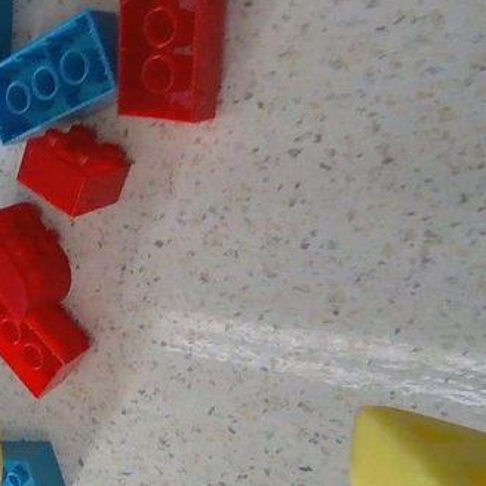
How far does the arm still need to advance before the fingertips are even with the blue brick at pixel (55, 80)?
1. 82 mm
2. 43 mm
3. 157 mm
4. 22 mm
3

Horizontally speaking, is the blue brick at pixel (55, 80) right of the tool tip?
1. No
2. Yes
1

